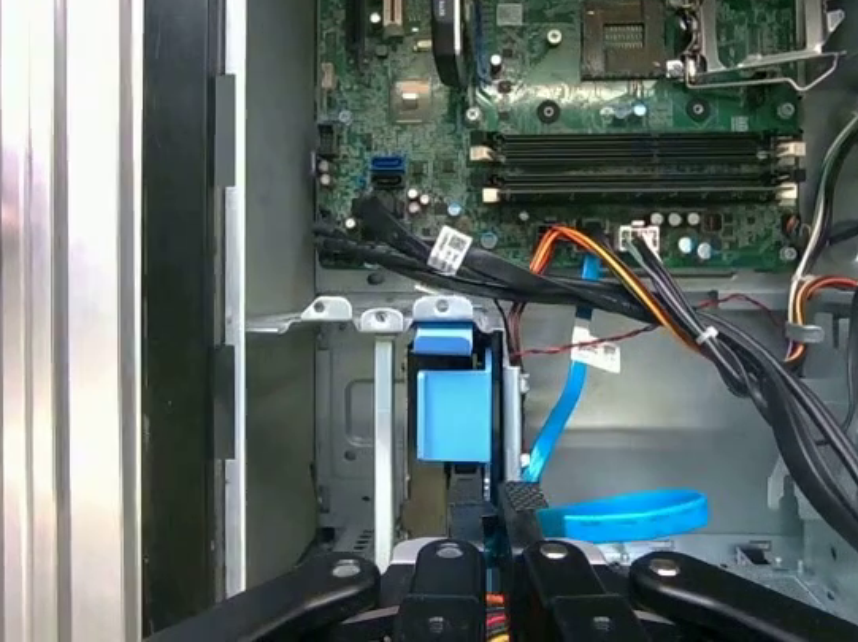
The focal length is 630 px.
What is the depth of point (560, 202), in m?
0.315
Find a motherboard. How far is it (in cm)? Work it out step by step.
Location: (581, 57)
Edge pixels: (319, 76), (773, 76)
Size in the image = 773 - 319 = 454 px
True size: about 22.6 cm
Distance from the camera = focal length * true size / size in the image = 630 * 22.6 / 454 = 31.4 cm
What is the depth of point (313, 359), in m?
0.339
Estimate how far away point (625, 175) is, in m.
0.310
